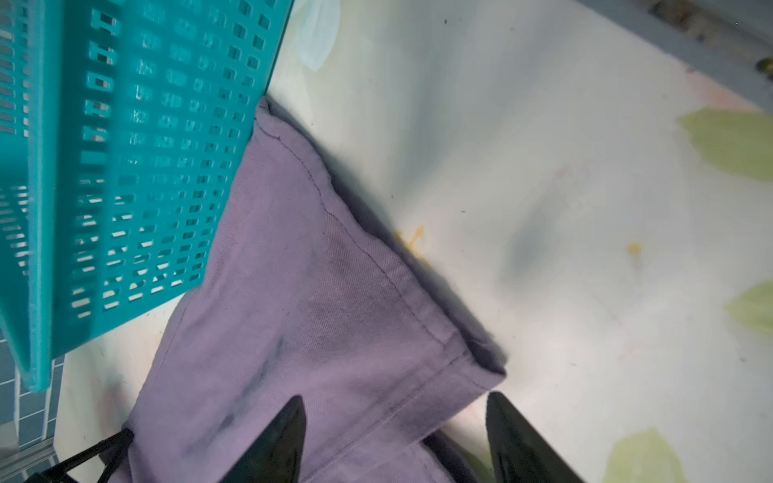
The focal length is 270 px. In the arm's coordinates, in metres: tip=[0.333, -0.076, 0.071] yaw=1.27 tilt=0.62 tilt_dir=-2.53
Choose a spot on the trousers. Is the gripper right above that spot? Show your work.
Trousers: at (313, 313)
Spot straight below the gripper: (444, 338)
Gap right in the picture ≈ -0.093 m
Gap up in the picture ≈ -0.003 m
Picture right, in the arm's axes = (cos(yaw), sin(yaw)) = (cos(1.27), sin(1.27)) = (0.296, 0.955)
Picture up, in the arm's axes = (-sin(yaw), cos(yaw)) = (-0.955, 0.296)
Move = gap right * picture right + gap up * picture up = -0.093 * (0.296, 0.955) + (-0.003) * (-0.955, 0.296) = (-0.025, -0.090) m
Target = tip + move = (0.333, -0.076) + (-0.025, -0.090) = (0.308, -0.166) m
Length of the move = sqrt((-0.025)^2 + (-0.090)^2) = 0.093 m
Lined up (within 0.02 m)? 0.093 >= 0.02, so no
